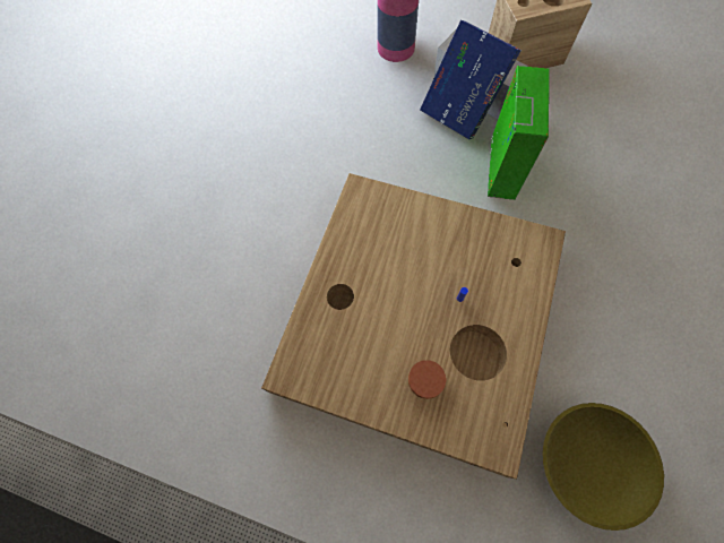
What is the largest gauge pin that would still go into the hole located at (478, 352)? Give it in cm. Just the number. 4.4
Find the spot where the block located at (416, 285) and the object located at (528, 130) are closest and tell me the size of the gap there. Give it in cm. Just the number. 3.0
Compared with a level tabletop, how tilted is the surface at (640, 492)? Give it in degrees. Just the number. 49
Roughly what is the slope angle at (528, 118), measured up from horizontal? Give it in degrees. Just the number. 0
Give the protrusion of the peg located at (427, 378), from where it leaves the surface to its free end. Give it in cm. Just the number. 0.9
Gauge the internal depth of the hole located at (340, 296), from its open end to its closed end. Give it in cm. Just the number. 2.6
